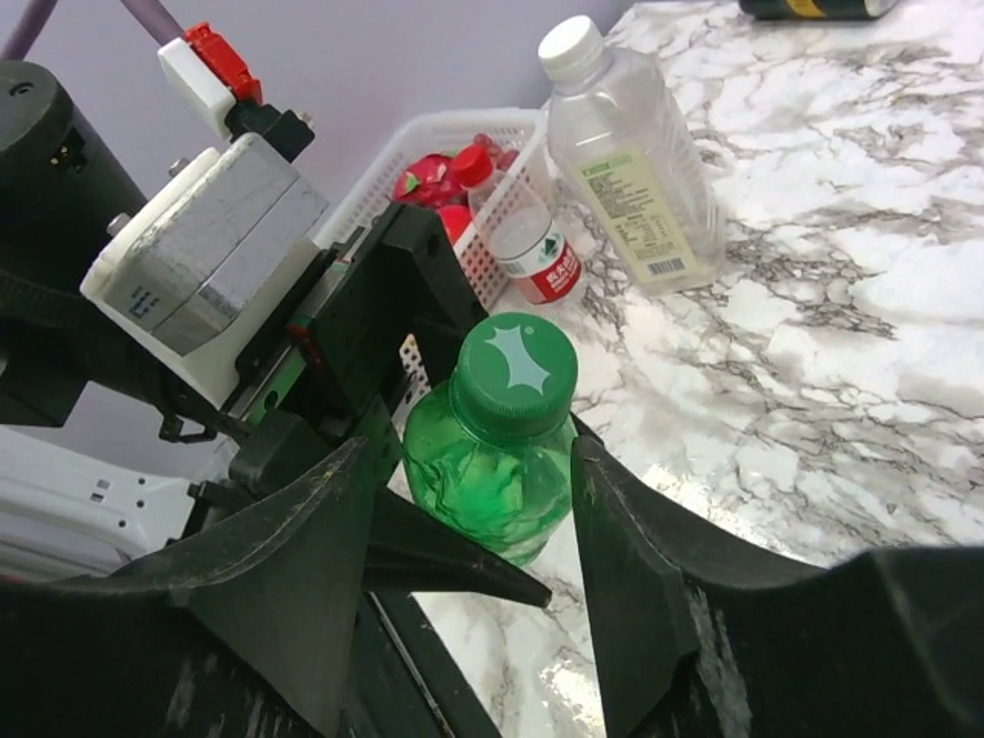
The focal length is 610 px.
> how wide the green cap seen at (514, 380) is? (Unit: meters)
0.028
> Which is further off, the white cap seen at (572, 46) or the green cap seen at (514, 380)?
white cap
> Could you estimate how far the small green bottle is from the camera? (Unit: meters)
0.153
